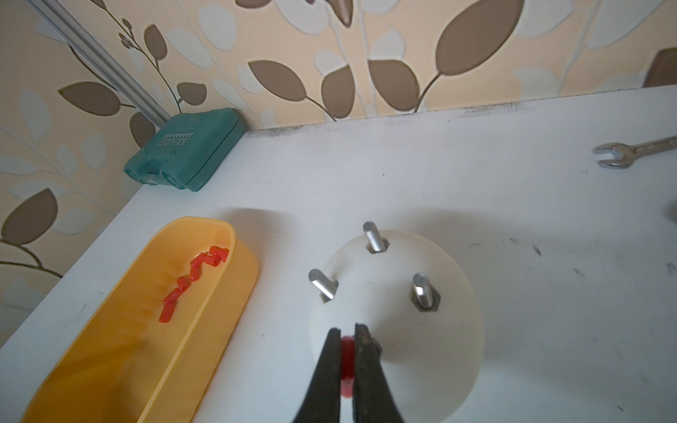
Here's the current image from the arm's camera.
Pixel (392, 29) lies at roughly 13.1in from the camera.
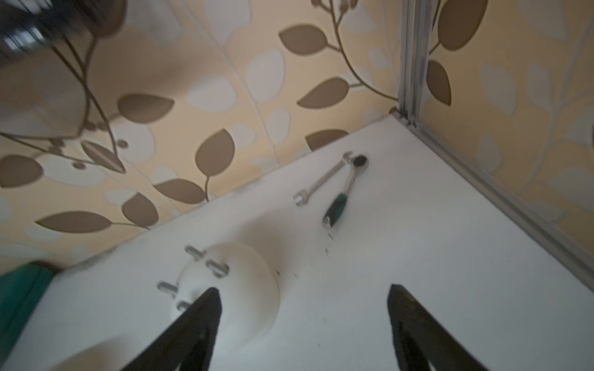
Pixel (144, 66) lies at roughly 12.5in from the camera.
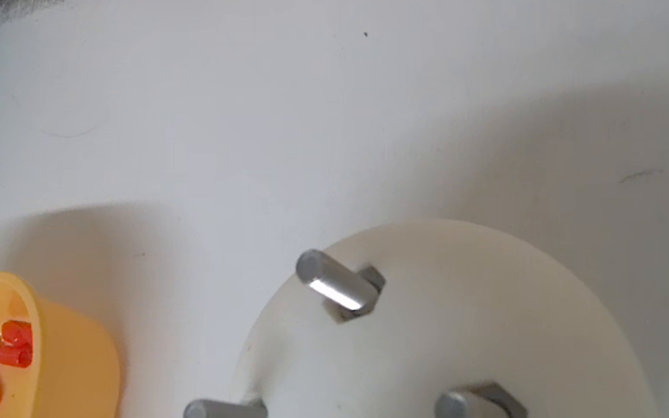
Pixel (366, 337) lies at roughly 5.3in from the camera.
